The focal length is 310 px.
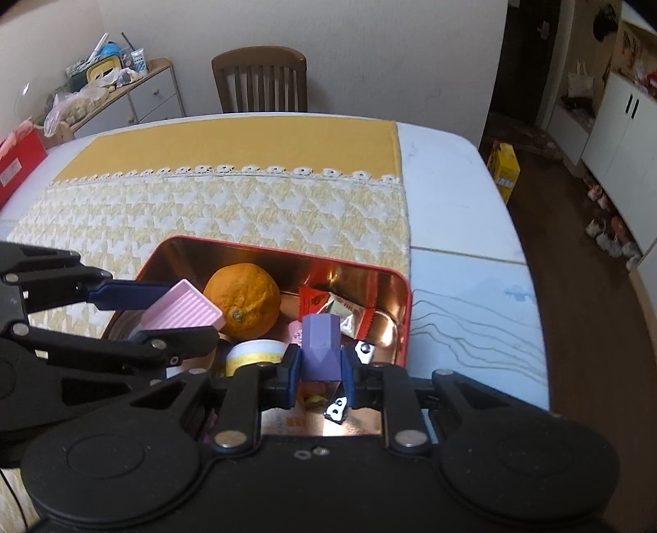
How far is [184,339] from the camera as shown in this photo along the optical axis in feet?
0.451

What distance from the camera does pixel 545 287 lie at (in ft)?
3.694

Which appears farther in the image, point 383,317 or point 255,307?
point 383,317

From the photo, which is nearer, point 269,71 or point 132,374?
point 132,374

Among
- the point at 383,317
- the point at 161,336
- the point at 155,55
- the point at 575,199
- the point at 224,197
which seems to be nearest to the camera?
the point at 161,336

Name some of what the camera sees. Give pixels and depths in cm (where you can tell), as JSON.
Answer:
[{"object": "wooden chair", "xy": [261, 80], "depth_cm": 96.5}, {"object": "red tin", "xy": [405, 312], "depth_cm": 16.9}, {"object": "cluttered sideboard", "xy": [136, 90], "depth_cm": 78.8}, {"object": "table", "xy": [452, 197], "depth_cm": 32.4}, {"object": "purple block", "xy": [320, 349], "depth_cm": 13.5}, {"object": "red box", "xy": [17, 164]}]

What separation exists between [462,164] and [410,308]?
304mm

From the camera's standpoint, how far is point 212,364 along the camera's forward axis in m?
0.170

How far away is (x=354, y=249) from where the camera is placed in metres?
0.278

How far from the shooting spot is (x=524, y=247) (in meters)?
1.261

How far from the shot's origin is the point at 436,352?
218 mm

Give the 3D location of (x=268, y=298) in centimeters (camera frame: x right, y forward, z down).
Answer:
(-3.4, 19.1, 1.1)

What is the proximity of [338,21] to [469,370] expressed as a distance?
1.124 metres

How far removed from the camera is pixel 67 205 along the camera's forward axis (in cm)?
36.6

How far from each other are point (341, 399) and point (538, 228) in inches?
66.08

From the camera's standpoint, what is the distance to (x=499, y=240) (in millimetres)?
285

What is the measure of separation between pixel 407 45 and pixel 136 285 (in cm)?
113.0

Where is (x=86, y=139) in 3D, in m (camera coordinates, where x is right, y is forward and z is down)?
(-0.602, 0.543, -0.359)
